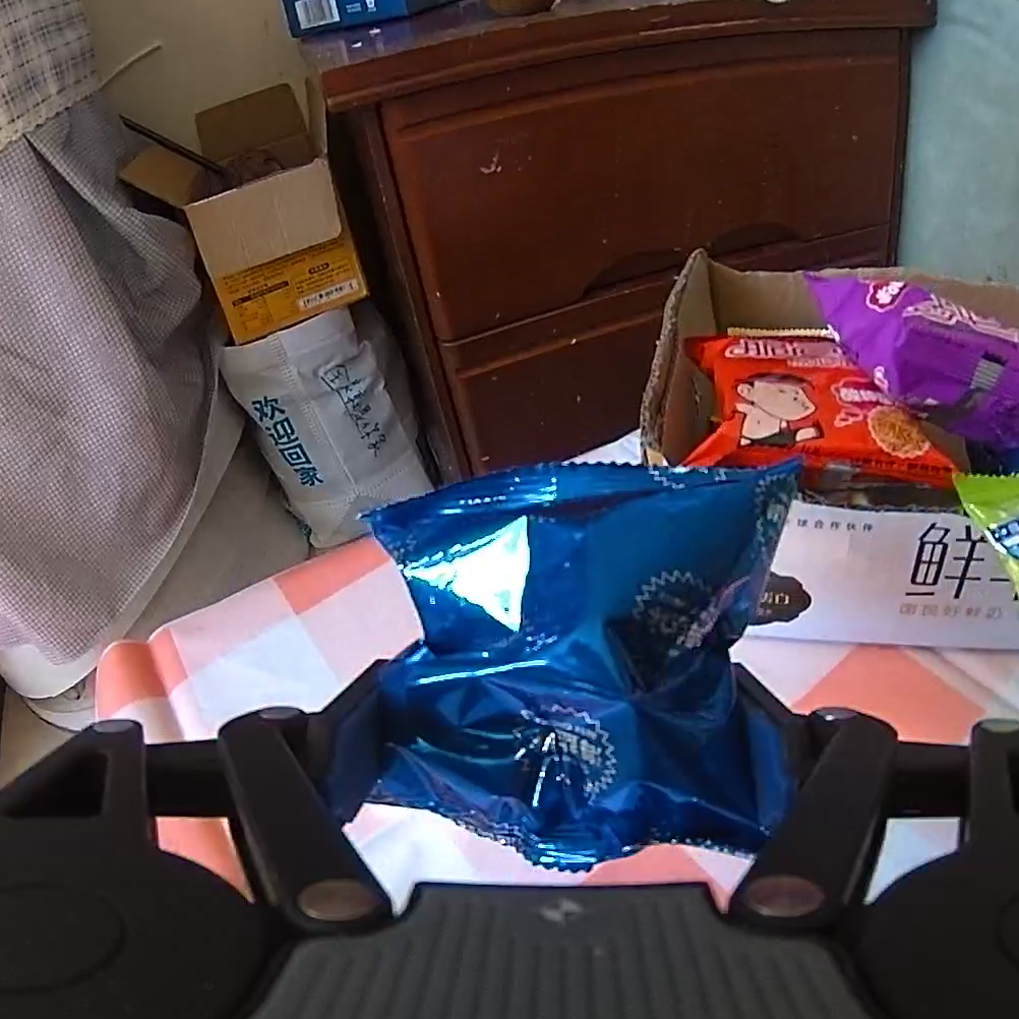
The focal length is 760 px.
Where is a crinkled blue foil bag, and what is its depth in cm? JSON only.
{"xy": [560, 712], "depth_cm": 11.4}
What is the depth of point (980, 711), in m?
0.231
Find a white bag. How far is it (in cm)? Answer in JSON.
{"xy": [335, 436], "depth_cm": 69.0}
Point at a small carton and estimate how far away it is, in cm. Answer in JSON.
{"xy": [883, 575], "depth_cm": 23.3}
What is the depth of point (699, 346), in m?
0.297
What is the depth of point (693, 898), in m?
0.060
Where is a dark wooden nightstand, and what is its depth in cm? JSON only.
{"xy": [532, 175], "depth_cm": 48.0}
